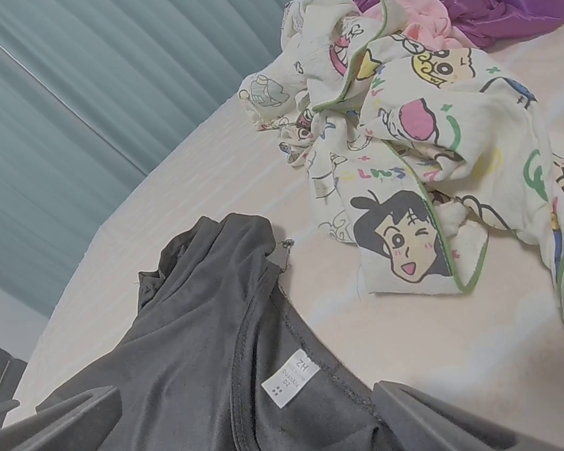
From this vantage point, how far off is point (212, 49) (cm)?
~130.3 centimeters

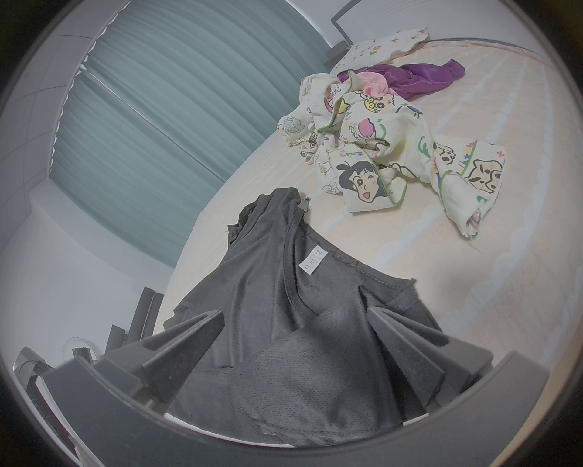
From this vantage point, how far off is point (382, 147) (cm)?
~13.3 centimeters

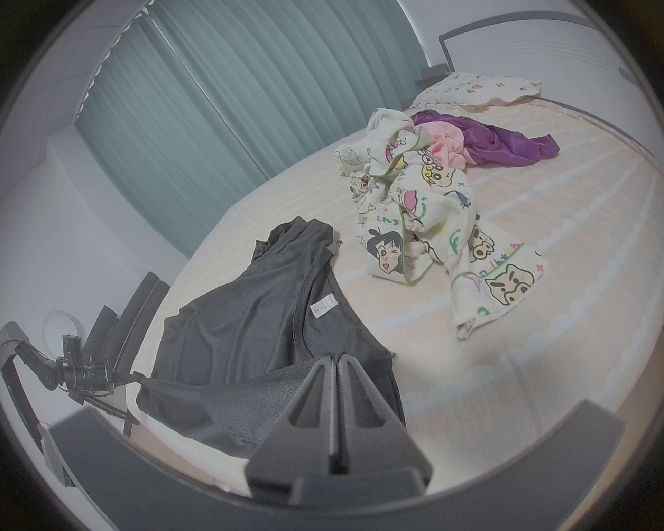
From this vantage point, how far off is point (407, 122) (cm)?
~22.2 centimeters

